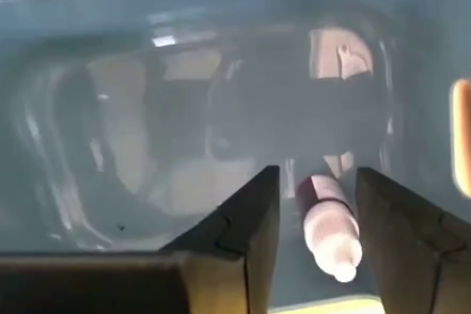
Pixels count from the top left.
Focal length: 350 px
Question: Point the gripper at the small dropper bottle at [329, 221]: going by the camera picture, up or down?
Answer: down

